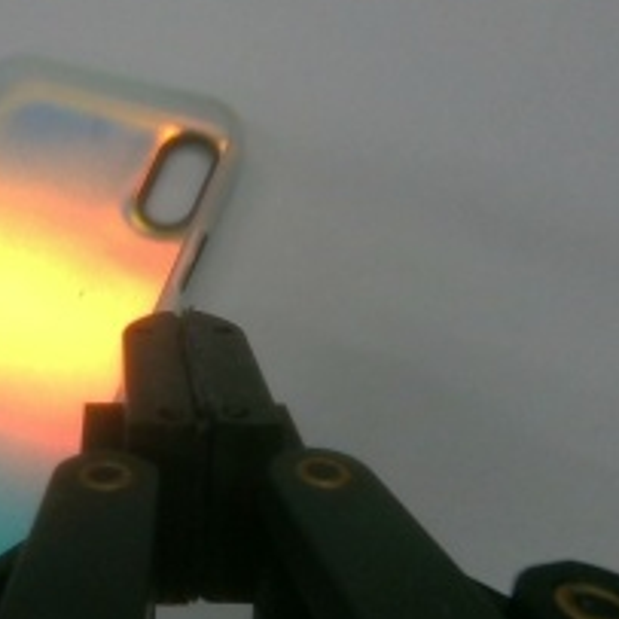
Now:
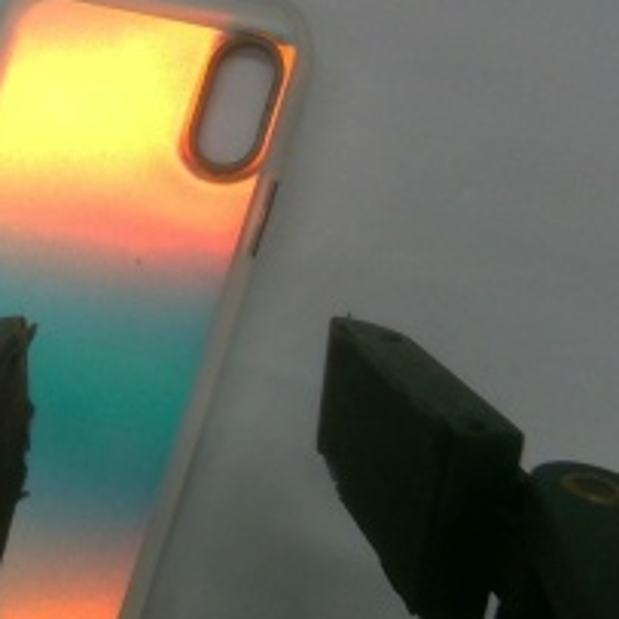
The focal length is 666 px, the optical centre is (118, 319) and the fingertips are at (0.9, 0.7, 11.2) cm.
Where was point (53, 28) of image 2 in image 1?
[34, 113]
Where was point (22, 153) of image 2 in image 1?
out of view
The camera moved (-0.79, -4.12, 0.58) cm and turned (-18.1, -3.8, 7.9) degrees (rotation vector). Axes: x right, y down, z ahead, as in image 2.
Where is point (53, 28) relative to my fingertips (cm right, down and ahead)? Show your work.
Same point in image 1: (34, 113)
Lens distortion: small
Corrected for the turn = (34, 113) rotated by (18.1, 3.8, -7.9) degrees = (21, -135)
Disparity in y = -135 - 28 = -163 px
Pixels from centre = -135 - 319 = -454 px
Depth = (focal length * move down - pixels from centre * move ahead) / disparity = (666 * (-4.12) - (-454) * 0.58) / (-163) = (-2743.92 - (-263.32)) / (-163) = -2480.6 / (-163) = 15.2 cm
Right of the camera = (x - centre x) * depth / focal length = (53 - 118) * 15.2 / 666 = -1.5 cm
Down from the camera = (y - centre y) * depth / focal length = (28 - 319) * 15.2 / 666 = -6.6 cm
Offset = (right, down, depth) - fingertips = (-1.5, -6.6, 15.2) - (0.9, 0.7, 11.2) = (-2.4, -7.3, 4.0) cm
Between the fingers? no
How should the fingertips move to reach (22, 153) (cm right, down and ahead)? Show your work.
Same point in image 1: out of view, so can't triangulate
Estimated depth ~ 15.1 cm
Right of the camera = (x - centre x) * depth / focal length = (22 - 118) * 15.1 / 666 = -2.2 cm
Down from the camera = (y - centre y) * depth / focal length = (153 - 319) * 15.1 / 666 = -3.8 cm
Offset = (right, down, depth) - fingertips = (-2.2, -3.8, 15.1) - (0.9, 0.7, 11.2) = (-3.1, -4.5, 3.9) cm
Between the fingers? no
